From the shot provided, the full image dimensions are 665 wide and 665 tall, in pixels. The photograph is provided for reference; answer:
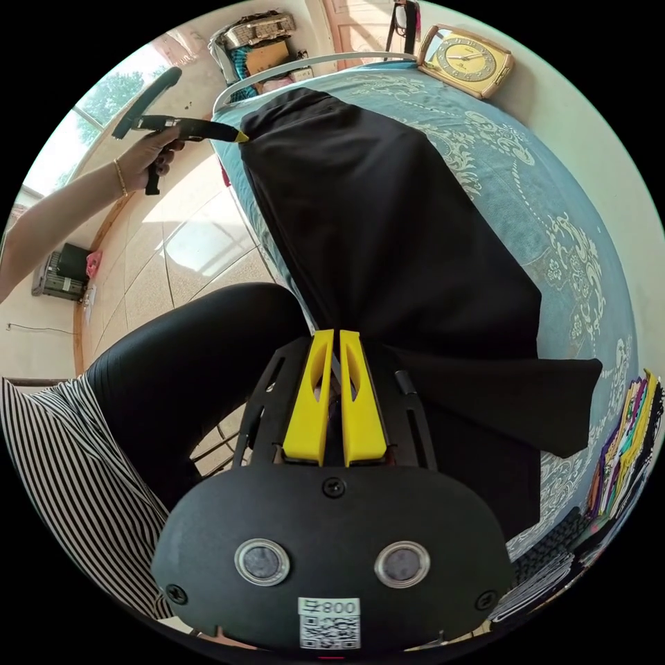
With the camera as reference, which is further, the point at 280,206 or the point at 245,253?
the point at 245,253

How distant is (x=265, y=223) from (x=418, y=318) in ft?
0.960

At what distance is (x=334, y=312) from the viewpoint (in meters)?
0.252

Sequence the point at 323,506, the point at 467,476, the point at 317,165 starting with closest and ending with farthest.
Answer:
the point at 323,506 → the point at 467,476 → the point at 317,165

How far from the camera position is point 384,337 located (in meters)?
0.242

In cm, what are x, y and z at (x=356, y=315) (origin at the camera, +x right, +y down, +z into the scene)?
(2.8, -2.9, 24.9)

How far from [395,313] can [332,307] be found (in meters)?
0.082

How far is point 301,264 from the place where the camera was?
0.259 m

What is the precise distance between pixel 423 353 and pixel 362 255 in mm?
155

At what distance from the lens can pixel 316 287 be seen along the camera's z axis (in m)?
0.257

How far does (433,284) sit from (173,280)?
1.623 m

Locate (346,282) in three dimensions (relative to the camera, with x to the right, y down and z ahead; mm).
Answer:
(16, -74, 252)

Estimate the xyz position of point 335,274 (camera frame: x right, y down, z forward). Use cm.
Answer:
(0.1, -8.5, 25.5)

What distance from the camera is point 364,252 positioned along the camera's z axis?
0.819 feet

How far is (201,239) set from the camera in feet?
3.601

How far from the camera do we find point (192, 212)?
1.138 metres

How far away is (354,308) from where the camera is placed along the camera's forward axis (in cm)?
25.0

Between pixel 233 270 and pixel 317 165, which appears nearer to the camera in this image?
pixel 317 165

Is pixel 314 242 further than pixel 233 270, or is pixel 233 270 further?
pixel 233 270

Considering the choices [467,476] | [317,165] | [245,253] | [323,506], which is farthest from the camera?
[245,253]

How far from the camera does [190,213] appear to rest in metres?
1.140

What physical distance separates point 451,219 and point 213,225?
148.5cm

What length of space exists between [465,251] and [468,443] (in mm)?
282
